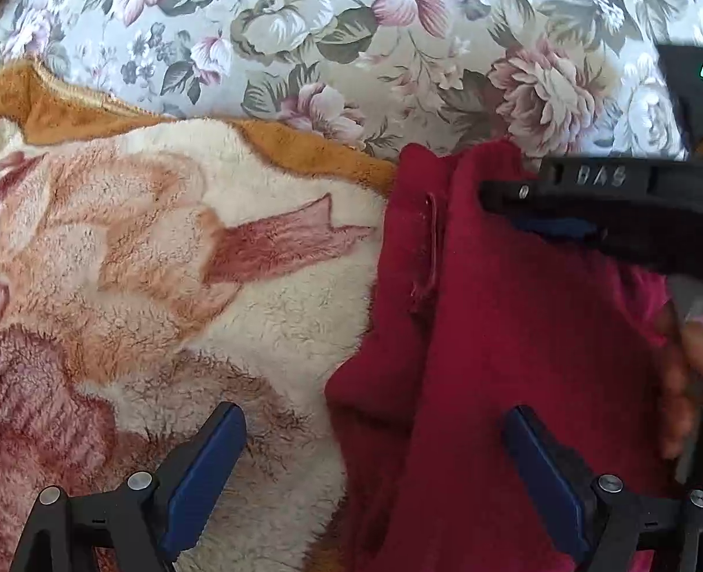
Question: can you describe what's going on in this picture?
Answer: a dark red piece of fabric, possibly a garment, lies next to a fluffy cream blanket with a brown and reddish pattern. behind them is a pale fabric printed with flowers and leaves. two gripper fingers with blue pads show at the bottom, and another black gripper-like device is held by a hand at the right.

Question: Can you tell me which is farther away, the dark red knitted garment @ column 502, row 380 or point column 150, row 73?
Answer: point column 150, row 73

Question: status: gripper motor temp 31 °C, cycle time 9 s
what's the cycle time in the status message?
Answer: the cycle time is 9 s.

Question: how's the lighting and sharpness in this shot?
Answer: soft, slightly dim light, with some blur

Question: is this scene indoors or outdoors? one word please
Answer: indoors

